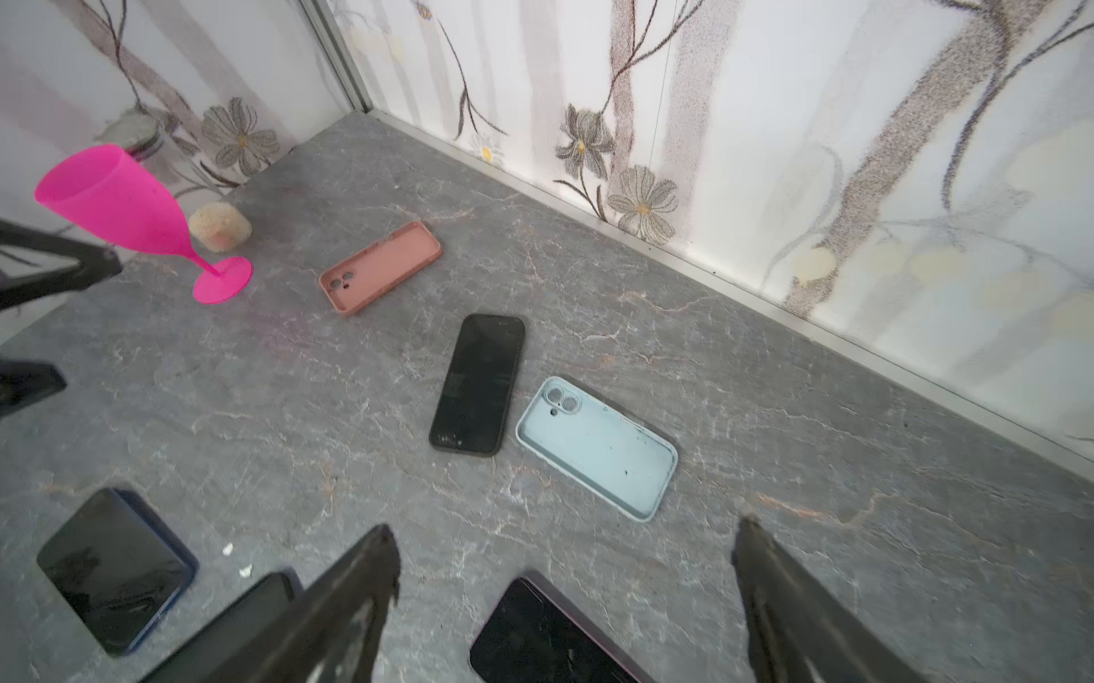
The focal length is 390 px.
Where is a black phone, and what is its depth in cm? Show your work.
Pixel: (473, 406)
Opposite edges: (462, 451), (492, 315)
Apparent size = sqrt((492 - 462)^2 + (451 - 315)^2) = 139 px
True size: about 14.7 cm
Depth = focal length * true size / apparent size = 390 * 14.7 / 139 = 41.2 cm
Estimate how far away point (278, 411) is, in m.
0.422
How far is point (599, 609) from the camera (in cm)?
31.7
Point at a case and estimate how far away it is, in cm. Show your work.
Pixel: (621, 461)
Opposite edges: (530, 403), (665, 489)
Apparent size = sqrt((665 - 530)^2 + (489 - 403)^2) = 160 px
True size: about 15.1 cm
Depth = focal length * true size / apparent size = 390 * 15.1 / 160 = 36.8 cm
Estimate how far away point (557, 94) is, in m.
0.476
